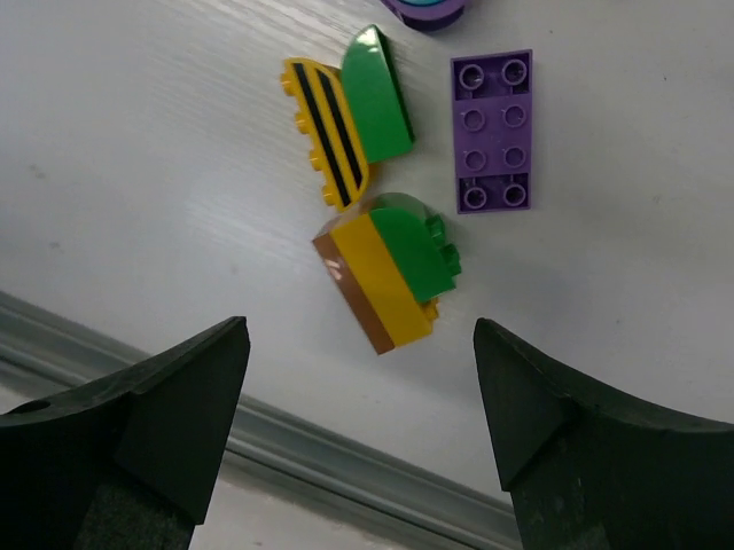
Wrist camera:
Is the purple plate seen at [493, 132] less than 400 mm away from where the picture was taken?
Yes
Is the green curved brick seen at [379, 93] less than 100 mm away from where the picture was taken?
No
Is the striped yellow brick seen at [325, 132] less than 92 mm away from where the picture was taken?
No
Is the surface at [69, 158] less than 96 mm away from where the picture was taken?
No
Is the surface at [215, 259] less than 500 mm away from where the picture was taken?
Yes
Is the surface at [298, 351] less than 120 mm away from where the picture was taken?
No
